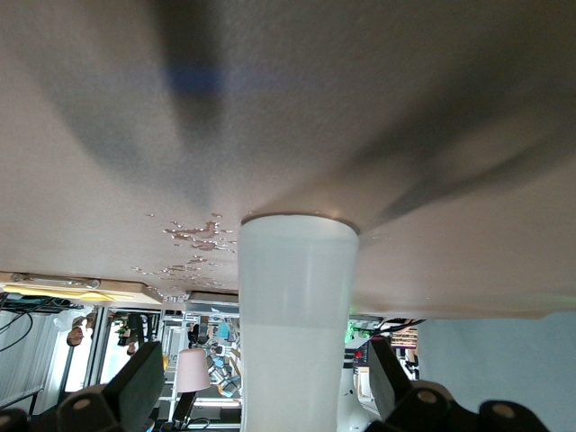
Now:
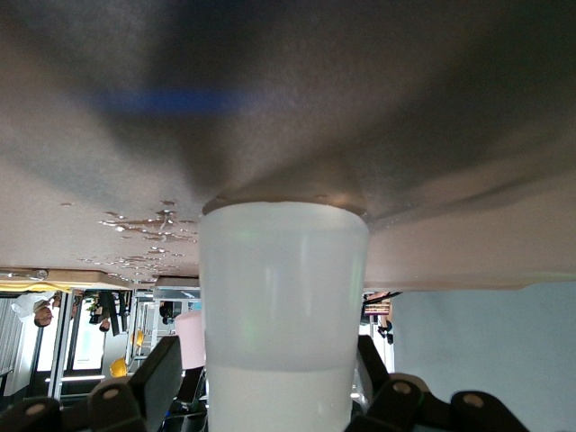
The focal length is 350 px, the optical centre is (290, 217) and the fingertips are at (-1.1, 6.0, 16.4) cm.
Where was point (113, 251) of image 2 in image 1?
[162, 259]
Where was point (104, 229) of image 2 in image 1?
[160, 237]
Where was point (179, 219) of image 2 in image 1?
[221, 228]
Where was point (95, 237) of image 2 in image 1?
[150, 244]
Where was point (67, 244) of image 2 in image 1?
[124, 251]
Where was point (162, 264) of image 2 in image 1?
[199, 275]
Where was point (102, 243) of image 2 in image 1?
[154, 251]
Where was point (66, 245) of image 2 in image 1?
[123, 251]
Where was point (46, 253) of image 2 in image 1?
[104, 259]
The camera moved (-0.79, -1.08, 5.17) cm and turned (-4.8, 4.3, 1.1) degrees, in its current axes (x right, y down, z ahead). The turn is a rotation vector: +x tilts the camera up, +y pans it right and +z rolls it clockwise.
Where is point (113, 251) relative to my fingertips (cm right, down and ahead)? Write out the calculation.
Match in image 1: (162, 259)
Lens distortion: small
Without the rotation = (162, 259) rotated by (4.8, -4.3, -1.1) degrees = (133, 233)
Shift in x = 133 - 113 = 20 px
Pixels from centre = 133 - 290 = -157 px
Depth = (focal length · move right - pixels from centre · move ahead) / shift = (350 · (-0.79) - (-157) · 5.17) / 20 = (-276.5 - (-811.69)) / 20 = 535.19 / 20 = 26.8 cm
Right of the camera = (x - centre x) · depth / focal length = (113 - 290) · 26.8 / 350 = -13.6 cm
Down from the camera = (y - centre y) · depth / focal length = (251 - 217) · 26.8 / 350 = 2.6 cm
Offset = (right, down, depth) - fingertips = (-13.6, 2.6, 26.8) - (-1.1, 6.0, 16.4) = (-12.5, -3.4, 10.4) cm
Between the fingers? no
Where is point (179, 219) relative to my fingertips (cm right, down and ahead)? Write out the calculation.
Match in image 1: (221, 228)
Lens distortion: small
Without the rotation = (221, 228) rotated by (4.8, -4.3, -1.1) degrees = (193, 200)
Shift in y = 200 - 219 = -19 px
Pixels from centre = 200 - 217 = -17 px
Depth = (focal length · move down - pixels from centre · move ahead) / shift = (350 · (-1.08) - (-17) · 5.17) / (-19) = (-378 - (-87.89)) / (-19) = -290.11 / (-19) = 15.3 cm
Right of the camera = (x - centre x) · depth / focal length = (179 - 290) · 15.3 / 350 = -4.9 cm
Down from the camera = (y - centre y) · depth / focal length = (219 - 217) · 15.3 / 350 = 0.1 cm
Offset = (right, down, depth) - fingertips = (-4.9, 0.1, 15.3) - (-1.1, 6.0, 16.4) = (-3.8, -5.9, -1.1) cm
Between the fingers? no
